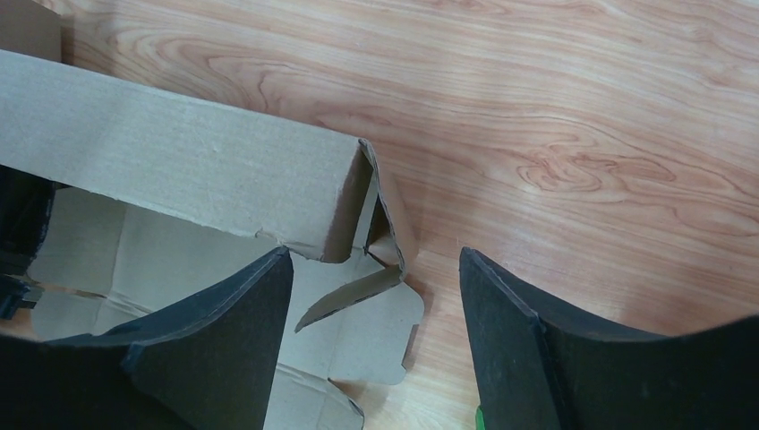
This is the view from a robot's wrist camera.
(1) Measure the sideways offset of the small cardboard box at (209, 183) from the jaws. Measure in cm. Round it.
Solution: left 6 cm
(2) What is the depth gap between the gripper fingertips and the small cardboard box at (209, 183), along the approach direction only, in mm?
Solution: 20 mm
